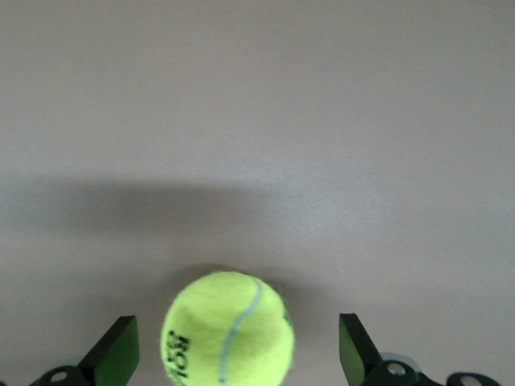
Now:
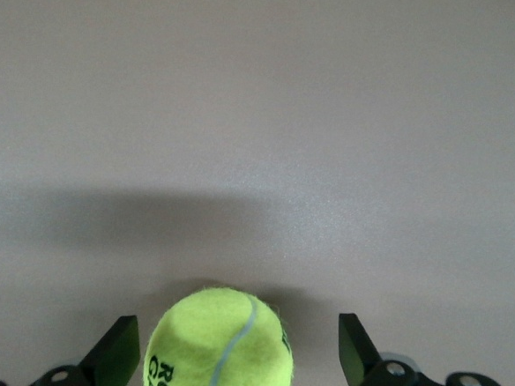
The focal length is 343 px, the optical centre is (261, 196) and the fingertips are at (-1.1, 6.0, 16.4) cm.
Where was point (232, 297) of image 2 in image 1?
[239, 279]
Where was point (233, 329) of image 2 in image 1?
[240, 307]
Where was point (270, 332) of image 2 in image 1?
[273, 309]
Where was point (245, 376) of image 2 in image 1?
[252, 346]
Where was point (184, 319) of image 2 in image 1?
[197, 298]
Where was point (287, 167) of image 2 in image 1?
[288, 161]
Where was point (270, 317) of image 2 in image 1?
[273, 296]
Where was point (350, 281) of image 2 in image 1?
[346, 266]
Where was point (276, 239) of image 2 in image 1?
[278, 227]
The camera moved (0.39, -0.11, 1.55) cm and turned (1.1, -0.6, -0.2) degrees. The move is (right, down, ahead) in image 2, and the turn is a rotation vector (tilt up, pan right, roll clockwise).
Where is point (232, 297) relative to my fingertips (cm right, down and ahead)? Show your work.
In image 1: (239, 279)
Lens distortion: small
Corrected for the turn = (239, 279) rotated by (-1.1, 0.6, 0.2) degrees = (242, 286)
Parallax in y = 286 − 297 = -11 px
Pixels from centre = 286 − 196 = 90 px
Depth = (focal length × move down − pixels from centre × move ahead) / parallax = (343 × (-0.11) − 90 × 1.55) / (-11) = (-37.73 − 139.5) / (-11) = -177.23 / (-11) = 16.1 cm
Right of the camera = (x − centre x) × depth / focal length = (232 − 261) × 16.1 / 343 = -1.4 cm
Down from the camera = (y − centre y) × depth / focal length = (297 − 196) × 16.1 / 343 = 4.7 cm
From the fingertips = (right, down, depth) − fingertips = (-1.4, 4.7, 16.1) − (-1.1, 6.0, 16.4) = (-0.3, -1.3, -0.3) cm
Would closing now pinch that exact spot? maybe
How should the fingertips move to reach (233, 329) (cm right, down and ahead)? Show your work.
In image 1: (240, 307)
Lens distortion: small
Corrected for the turn = (240, 307) rotated by (-1.1, 0.6, 0.2) degrees = (243, 314)
Parallax in y = 314 − 329 = -15 px
Pixels from centre = 314 − 196 = 118 px
Depth = (focal length × move down − pixels from centre × move ahead) / parallax = (343 × (-0.11) − 118 × 1.55) / (-15) = (-37.73 − 182.9) / (-15) = -220.63 / (-15) = 14.7 cm
Right of the camera = (x − centre x) × depth / focal length = (233 − 261) × 14.7 / 343 = -1.2 cm
Down from the camera = (y − centre y) × depth / focal length = (329 − 196) × 14.7 / 343 = 5.7 cm
From the fingertips = (right, down, depth) − fingertips = (-1.2, 5.7, 14.7) − (-1.1, 6.0, 16.4) = (-0.1, -0.3, -1.7) cm
Would closing now pinch that exact spot? yes
